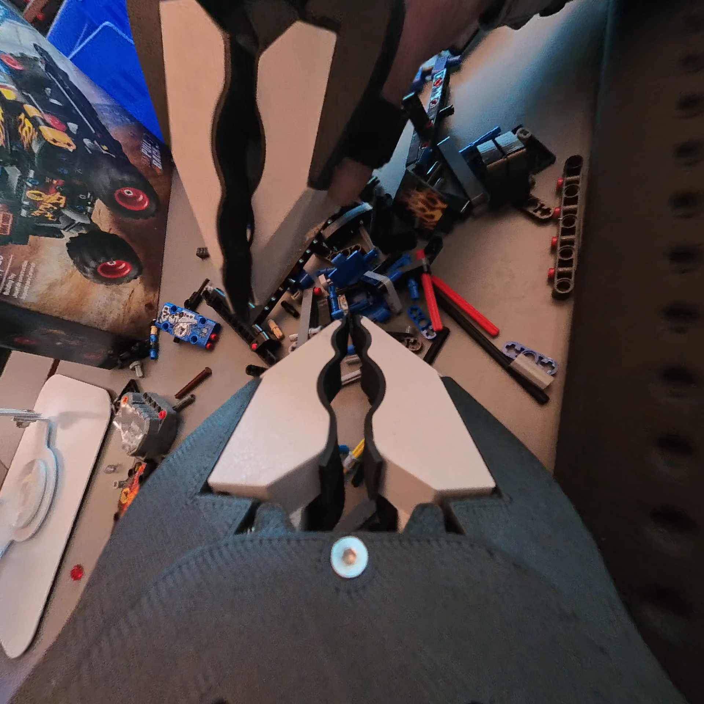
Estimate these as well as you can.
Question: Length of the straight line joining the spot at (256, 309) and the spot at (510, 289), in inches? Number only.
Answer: 6.1

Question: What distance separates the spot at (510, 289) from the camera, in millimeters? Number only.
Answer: 146

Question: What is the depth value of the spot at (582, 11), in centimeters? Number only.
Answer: 16.7

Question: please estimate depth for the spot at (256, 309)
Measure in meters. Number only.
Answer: 0.203

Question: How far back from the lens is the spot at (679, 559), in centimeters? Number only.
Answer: 8.4

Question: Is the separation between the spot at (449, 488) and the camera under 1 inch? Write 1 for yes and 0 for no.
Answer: 0

